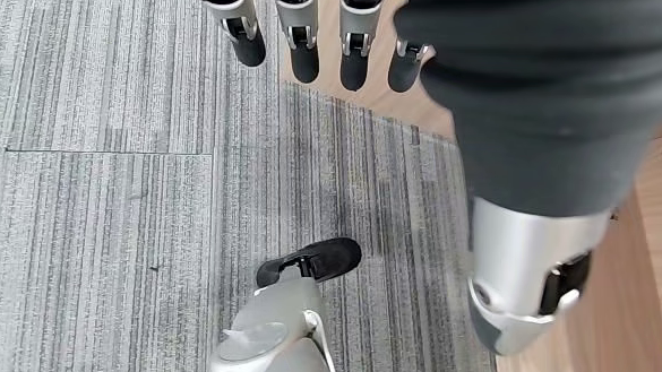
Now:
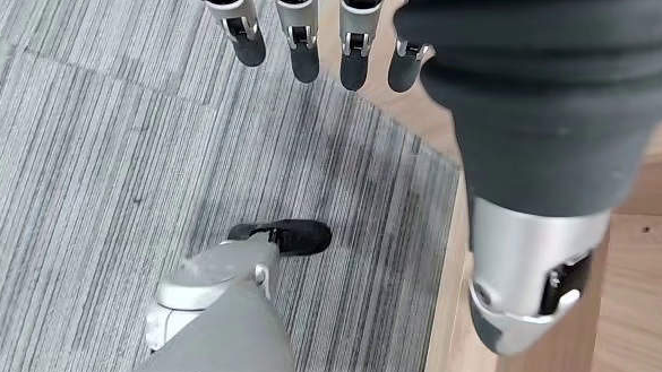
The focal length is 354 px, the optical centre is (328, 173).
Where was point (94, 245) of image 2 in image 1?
[122, 327]
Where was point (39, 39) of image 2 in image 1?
[17, 135]
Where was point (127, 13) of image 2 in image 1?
[99, 87]
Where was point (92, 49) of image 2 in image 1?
[73, 130]
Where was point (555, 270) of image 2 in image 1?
on the gripper
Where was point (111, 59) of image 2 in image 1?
[94, 135]
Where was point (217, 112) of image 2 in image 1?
[213, 157]
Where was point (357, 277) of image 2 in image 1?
[398, 284]
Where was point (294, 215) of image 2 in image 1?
[317, 238]
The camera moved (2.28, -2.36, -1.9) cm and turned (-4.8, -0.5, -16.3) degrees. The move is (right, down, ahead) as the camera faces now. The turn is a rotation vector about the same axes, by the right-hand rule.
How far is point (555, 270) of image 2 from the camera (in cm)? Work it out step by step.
Match in image 1: it moves with the camera, so can't triangulate
Depth by eye ~ 7.3 cm
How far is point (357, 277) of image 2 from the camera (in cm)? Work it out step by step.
Match in image 1: (398, 284)
Lens distortion: small
Corrected for the turn = (398, 284) rotated by (4.8, 0.5, 16.3) degrees = (370, 268)
Shift in x = 370 - 357 = 13 px
Pixels from centre = 370 - 328 = 42 px
Depth = (focal length * move right - pixels from centre * move ahead) / shift = (354 * 2.28 - 42 * (-1.9)) / 13 = (807.12 - (-79.8)) / 13 = 886.92 / 13 = 68.2 cm
